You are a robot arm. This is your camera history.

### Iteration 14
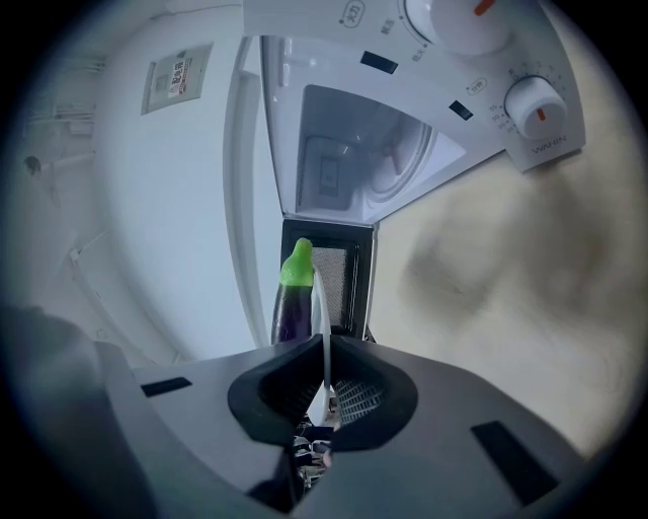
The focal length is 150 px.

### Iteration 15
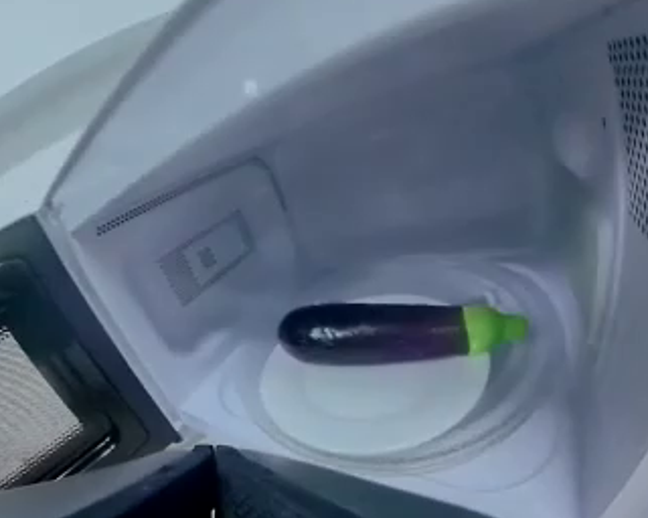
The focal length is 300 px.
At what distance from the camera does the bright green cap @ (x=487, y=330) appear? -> 210mm.
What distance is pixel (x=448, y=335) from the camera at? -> 210mm.
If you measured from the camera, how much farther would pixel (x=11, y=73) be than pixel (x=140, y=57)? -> 429mm.
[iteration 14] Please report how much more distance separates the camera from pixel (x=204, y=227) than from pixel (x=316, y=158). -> 561mm.
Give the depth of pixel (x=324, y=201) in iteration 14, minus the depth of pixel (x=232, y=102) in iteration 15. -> 300mm.
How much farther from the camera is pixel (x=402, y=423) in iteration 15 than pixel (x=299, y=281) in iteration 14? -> 57mm.
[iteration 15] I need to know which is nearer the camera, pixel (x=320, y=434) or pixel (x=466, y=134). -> Pixel (x=320, y=434).
